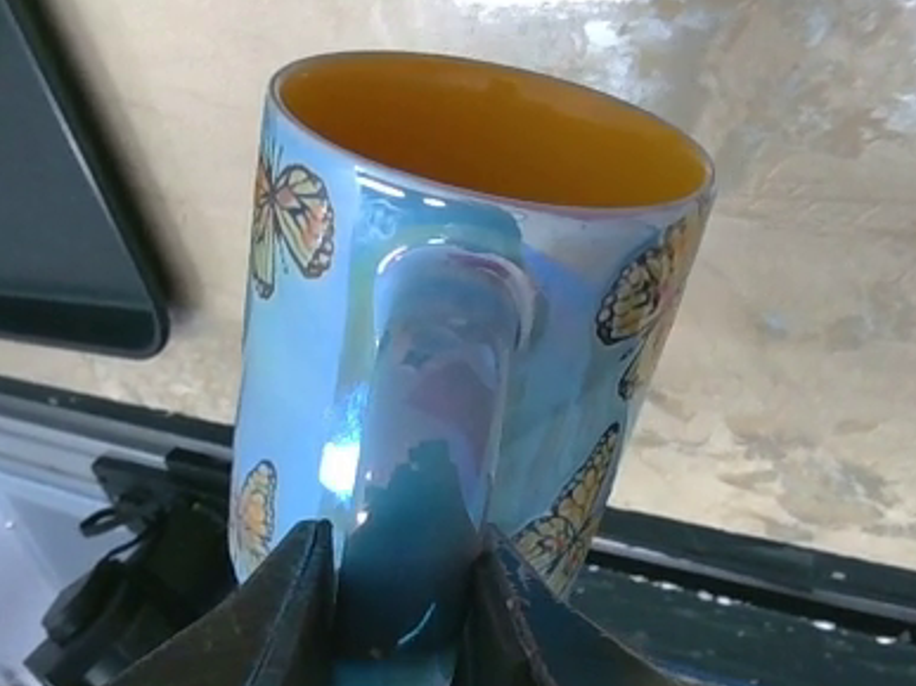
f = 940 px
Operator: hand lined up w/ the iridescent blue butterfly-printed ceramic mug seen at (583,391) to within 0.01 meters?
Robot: no
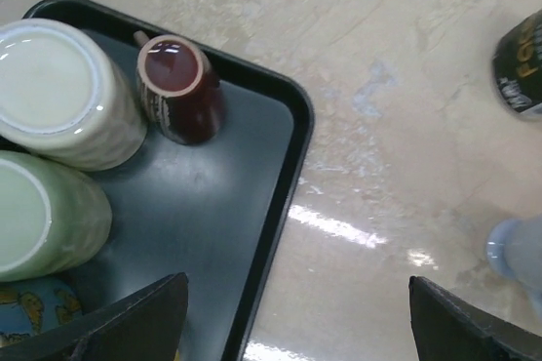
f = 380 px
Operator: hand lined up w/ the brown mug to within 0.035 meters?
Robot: no
